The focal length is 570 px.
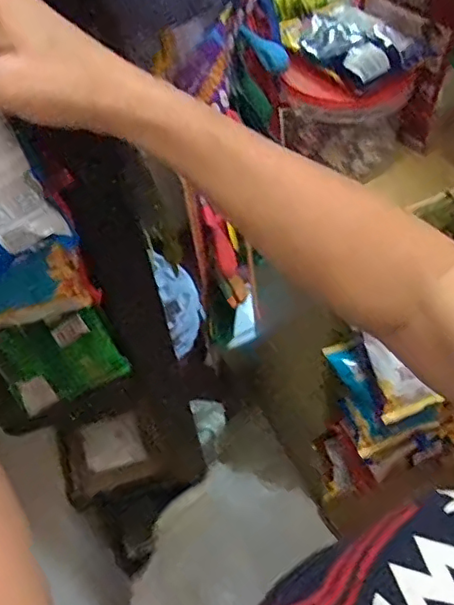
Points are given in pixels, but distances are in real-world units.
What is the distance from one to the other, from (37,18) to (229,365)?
3.857 feet

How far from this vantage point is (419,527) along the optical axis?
286 millimetres

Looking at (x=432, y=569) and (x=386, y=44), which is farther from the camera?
(x=386, y=44)

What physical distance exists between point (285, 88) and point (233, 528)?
0.558 metres

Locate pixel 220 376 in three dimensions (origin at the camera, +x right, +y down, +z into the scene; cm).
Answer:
(-1.6, 18.3, 142.5)

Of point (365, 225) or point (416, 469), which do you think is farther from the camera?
point (416, 469)

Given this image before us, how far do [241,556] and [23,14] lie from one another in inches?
27.15

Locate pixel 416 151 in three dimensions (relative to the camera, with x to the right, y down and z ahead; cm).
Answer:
(24.2, -19.3, 71.8)

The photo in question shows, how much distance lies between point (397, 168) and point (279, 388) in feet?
2.545

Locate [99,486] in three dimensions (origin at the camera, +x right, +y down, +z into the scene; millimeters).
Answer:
(-203, 293, 924)

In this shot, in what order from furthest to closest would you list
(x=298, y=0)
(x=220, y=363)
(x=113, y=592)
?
1. (x=220, y=363)
2. (x=298, y=0)
3. (x=113, y=592)

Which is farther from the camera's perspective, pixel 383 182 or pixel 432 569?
pixel 383 182

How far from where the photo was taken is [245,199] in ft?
1.059

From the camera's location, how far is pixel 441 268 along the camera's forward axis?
315mm

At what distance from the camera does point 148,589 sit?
75.4 cm

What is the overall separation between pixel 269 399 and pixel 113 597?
63.4 centimetres

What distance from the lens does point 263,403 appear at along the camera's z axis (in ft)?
4.666

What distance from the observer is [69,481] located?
3.010 feet

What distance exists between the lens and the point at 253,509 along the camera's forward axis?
0.771 metres

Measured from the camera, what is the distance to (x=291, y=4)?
1.103 metres

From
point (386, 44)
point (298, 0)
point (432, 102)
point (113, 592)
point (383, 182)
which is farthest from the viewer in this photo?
point (298, 0)

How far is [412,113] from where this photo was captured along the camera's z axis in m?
0.687

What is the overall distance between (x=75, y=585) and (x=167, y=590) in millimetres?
148
